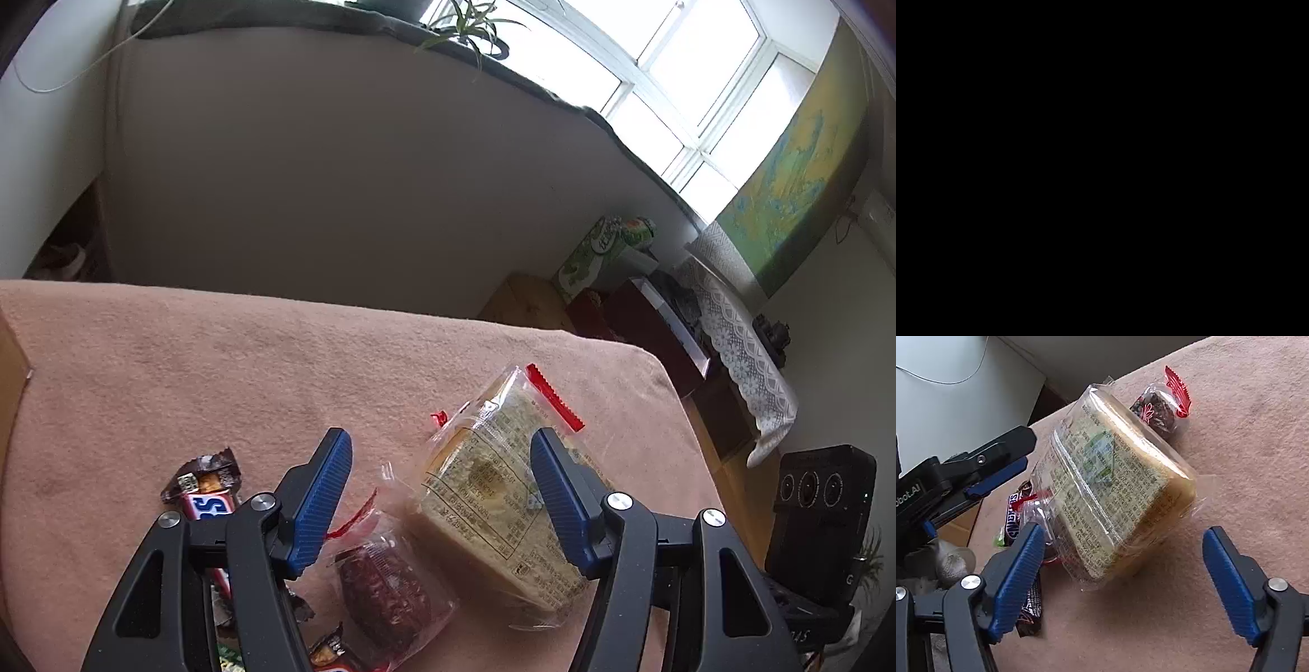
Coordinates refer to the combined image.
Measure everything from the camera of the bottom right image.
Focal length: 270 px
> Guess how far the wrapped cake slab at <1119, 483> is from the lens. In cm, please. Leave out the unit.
13.8
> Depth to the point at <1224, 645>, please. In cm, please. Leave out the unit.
11.2
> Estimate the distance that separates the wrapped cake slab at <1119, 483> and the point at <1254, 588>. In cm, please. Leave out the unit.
8.4
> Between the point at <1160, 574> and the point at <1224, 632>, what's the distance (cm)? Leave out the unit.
5.3
